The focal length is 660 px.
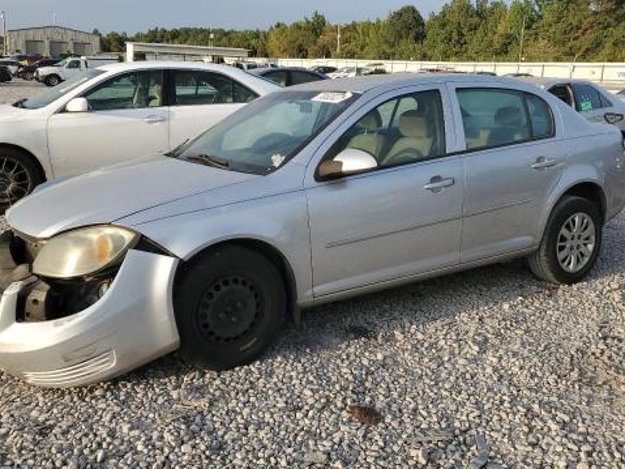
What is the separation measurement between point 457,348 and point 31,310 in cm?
236

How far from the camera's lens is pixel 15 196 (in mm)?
6843

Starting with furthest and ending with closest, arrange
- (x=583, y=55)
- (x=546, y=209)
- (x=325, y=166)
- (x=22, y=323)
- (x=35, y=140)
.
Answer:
1. (x=583, y=55)
2. (x=35, y=140)
3. (x=546, y=209)
4. (x=325, y=166)
5. (x=22, y=323)

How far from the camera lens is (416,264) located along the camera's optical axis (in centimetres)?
416

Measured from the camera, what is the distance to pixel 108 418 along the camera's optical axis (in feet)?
10.2

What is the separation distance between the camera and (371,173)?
3.90 metres

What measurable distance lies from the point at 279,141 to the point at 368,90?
0.67m

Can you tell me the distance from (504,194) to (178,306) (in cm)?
238

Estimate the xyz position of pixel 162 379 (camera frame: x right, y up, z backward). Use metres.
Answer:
(-0.79, -0.76, -3.47)

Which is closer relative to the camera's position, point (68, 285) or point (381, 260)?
point (68, 285)

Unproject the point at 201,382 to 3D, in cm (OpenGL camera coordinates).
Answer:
(-58, -77, -345)

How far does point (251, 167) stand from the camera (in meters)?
3.81

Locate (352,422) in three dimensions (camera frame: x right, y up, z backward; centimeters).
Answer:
(19, -89, -312)

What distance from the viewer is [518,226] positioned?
463cm

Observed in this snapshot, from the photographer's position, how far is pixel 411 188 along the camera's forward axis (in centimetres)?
400

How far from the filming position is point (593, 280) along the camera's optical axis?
518cm

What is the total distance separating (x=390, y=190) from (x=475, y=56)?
260ft

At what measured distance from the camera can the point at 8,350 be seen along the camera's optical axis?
307 cm

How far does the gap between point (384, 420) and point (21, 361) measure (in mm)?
1733

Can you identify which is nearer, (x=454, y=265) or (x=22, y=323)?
(x=22, y=323)

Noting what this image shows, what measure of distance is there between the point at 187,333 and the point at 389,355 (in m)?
1.19

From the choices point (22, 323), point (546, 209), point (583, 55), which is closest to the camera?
point (22, 323)

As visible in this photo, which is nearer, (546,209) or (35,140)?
(546,209)
